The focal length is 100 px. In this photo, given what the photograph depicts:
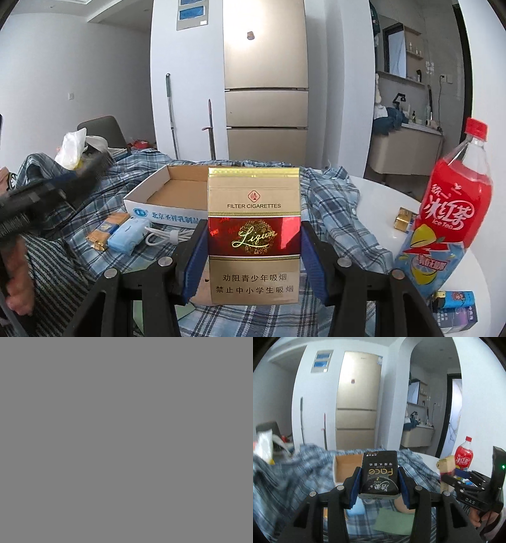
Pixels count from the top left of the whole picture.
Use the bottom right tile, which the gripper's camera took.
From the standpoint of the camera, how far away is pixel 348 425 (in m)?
1.159

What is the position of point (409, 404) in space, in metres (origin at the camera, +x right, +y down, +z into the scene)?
(0.629, -0.822, 1.884)

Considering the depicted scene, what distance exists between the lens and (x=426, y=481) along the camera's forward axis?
341 millimetres

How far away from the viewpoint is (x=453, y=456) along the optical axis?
191mm

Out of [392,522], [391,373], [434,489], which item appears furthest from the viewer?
[391,373]

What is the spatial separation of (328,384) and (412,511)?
71.80 inches

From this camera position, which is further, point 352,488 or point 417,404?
point 417,404

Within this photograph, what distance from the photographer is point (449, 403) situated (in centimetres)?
152.8

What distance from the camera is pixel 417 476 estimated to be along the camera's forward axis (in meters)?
0.373

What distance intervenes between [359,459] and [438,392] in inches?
91.31

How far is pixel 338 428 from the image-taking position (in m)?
1.126

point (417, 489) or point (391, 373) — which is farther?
point (391, 373)

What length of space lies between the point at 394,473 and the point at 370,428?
1196mm

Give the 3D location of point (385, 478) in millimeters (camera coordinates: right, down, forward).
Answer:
(6, 39, 104)

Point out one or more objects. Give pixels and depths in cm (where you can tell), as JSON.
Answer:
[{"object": "black tissue pack", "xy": [379, 473], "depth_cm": 10.9}, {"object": "cardboard box", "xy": [346, 468], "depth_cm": 38.0}, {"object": "checked cloth", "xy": [292, 479]}]

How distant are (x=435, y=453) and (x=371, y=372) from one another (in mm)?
2064

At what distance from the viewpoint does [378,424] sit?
1.853 metres

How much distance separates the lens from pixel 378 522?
0.173 metres
